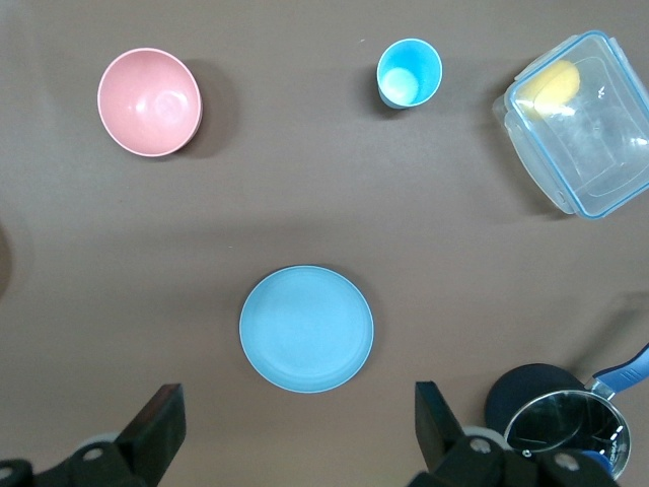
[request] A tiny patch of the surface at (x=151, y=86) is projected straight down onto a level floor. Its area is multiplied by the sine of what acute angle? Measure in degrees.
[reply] 62
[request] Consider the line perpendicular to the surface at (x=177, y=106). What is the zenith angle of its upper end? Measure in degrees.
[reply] 7
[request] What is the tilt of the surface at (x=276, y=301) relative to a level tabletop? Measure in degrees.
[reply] 5
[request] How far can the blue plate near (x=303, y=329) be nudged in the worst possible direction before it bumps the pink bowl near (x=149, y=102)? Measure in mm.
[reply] 219
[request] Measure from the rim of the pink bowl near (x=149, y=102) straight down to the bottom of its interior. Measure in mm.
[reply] 38
